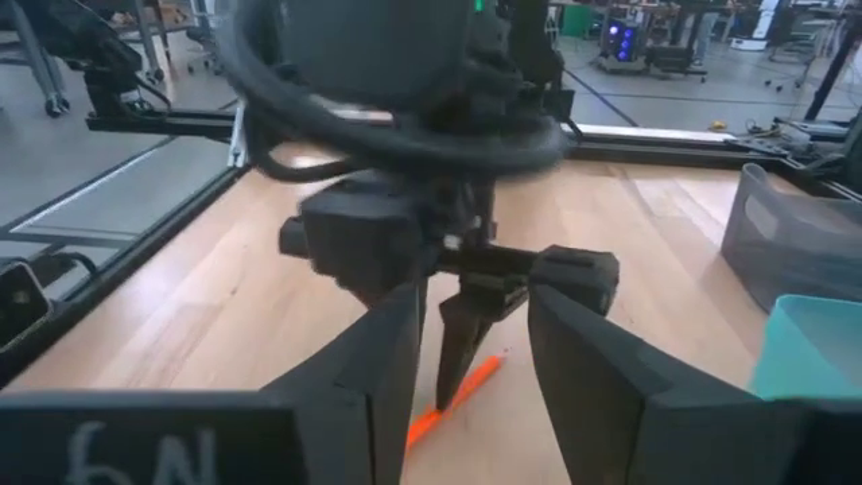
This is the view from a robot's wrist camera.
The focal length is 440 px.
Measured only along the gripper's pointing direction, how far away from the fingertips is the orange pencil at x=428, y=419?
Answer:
Approximately 10.0 cm.
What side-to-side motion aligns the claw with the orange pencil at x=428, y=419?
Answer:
That's 1.1 cm to the left.
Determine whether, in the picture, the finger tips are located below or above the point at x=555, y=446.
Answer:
The finger tips appear above the point at x=555, y=446 in the picture.
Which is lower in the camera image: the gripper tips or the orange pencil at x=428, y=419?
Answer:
The orange pencil at x=428, y=419 is lower in the camera image.
